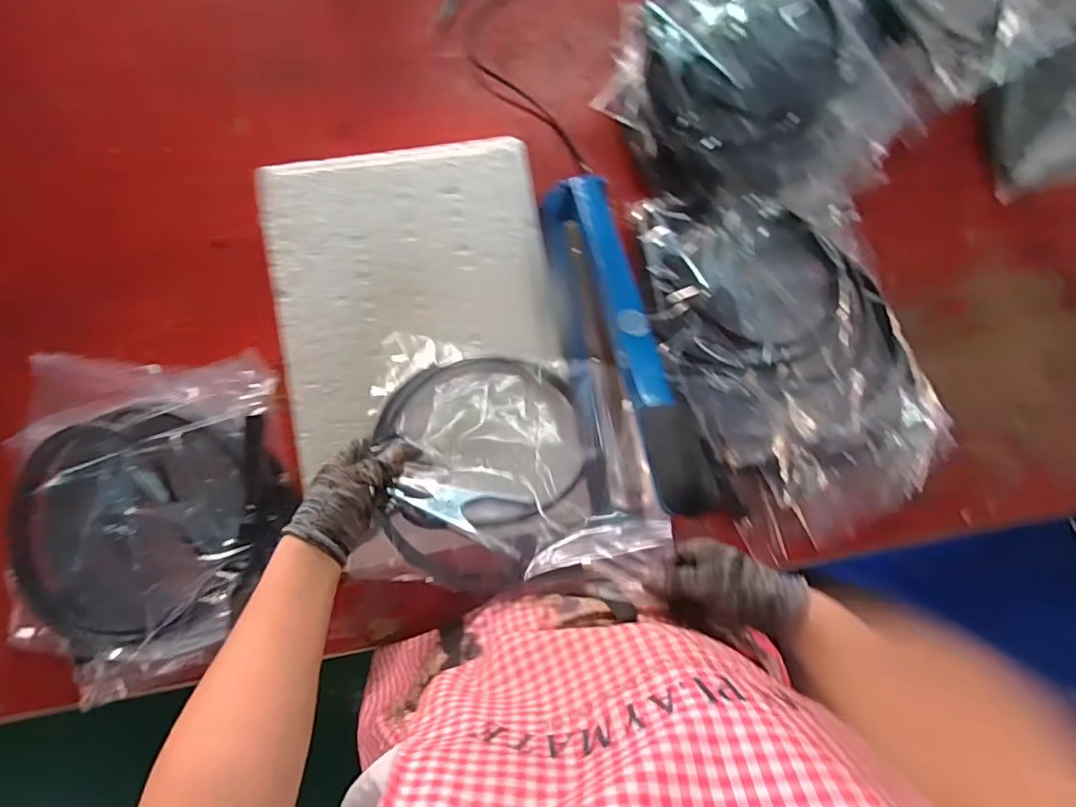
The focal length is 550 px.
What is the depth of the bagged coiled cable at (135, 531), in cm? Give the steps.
Edge pixels: (87, 358), (87, 710)
Physical size ≈ 36.3 cm
Size in the image = 710 − 358 = 352 px
Depth = focal length × physical size / size in the image = 550 × 36.3 / 352 = 56.7 cm
